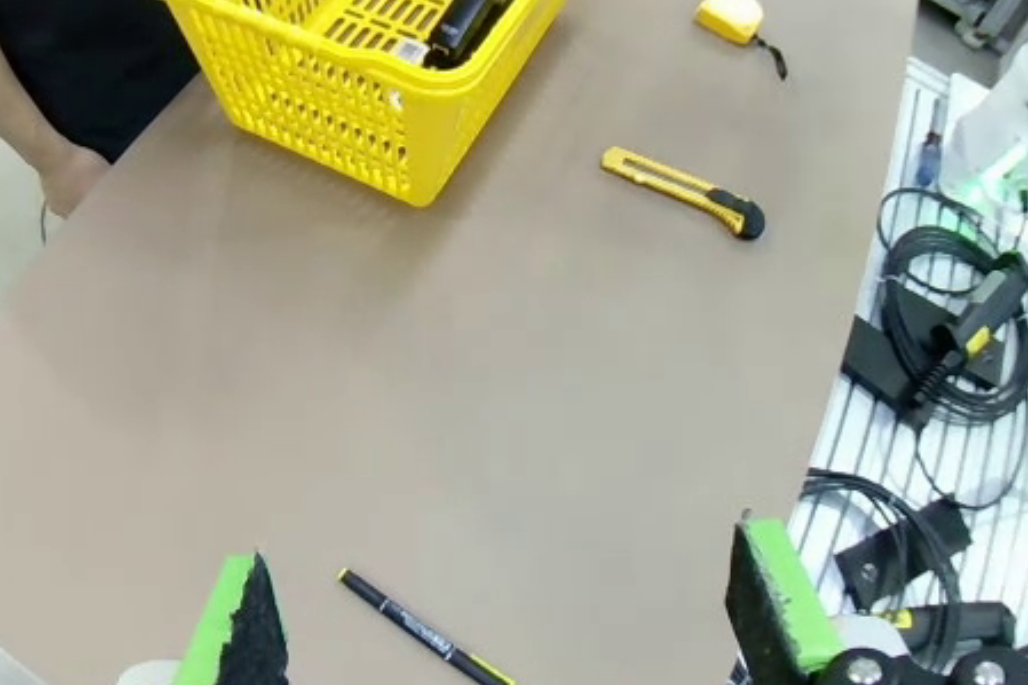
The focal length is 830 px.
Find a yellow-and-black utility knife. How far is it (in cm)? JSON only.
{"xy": [720, 202], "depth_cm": 65.1}
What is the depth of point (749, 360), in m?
0.599
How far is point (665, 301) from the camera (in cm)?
61.7
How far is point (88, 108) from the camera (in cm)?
77.2
